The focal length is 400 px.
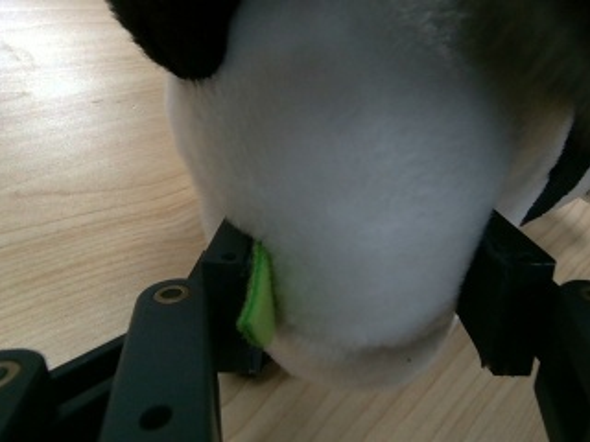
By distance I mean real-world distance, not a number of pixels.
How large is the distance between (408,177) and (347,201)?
1.3 cm

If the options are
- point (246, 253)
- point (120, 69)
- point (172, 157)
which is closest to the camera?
point (246, 253)

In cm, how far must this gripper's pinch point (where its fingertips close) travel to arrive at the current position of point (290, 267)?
3.4

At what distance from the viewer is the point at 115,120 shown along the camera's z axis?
19.6 centimetres

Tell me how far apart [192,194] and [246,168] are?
0.11 m

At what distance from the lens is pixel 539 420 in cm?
15.6

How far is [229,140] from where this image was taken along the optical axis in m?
0.08

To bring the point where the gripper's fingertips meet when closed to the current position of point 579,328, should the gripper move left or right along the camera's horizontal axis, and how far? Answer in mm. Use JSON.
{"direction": "right", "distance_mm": 27}

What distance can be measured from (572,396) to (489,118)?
0.05m

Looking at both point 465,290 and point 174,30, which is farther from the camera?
point 465,290

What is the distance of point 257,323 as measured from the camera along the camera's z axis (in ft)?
0.25

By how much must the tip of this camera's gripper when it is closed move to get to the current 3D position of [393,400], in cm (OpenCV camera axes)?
(2.0, 6.4, 3.4)

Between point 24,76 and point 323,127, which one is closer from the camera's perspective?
point 323,127

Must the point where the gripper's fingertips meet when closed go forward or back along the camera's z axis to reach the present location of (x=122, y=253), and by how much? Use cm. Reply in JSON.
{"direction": "forward", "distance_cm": 4.3}

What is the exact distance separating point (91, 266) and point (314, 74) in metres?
0.12

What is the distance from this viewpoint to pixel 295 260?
81 millimetres

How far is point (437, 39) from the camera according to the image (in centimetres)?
5.8

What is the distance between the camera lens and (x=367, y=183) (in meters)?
0.08

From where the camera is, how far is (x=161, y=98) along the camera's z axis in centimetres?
21.5

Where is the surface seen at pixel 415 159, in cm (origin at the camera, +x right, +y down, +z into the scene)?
(2.3, -1.2, 7.6)

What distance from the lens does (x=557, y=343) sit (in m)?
0.07

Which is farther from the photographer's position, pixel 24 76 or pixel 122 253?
pixel 24 76

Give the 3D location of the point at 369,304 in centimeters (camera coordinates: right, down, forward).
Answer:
(1.5, 1.7, 8.1)

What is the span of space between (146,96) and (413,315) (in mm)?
185

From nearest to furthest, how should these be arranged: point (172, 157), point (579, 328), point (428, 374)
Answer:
point (579, 328) < point (428, 374) < point (172, 157)

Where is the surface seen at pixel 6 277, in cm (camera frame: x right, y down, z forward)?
(-9.5, 1.9, 13.7)
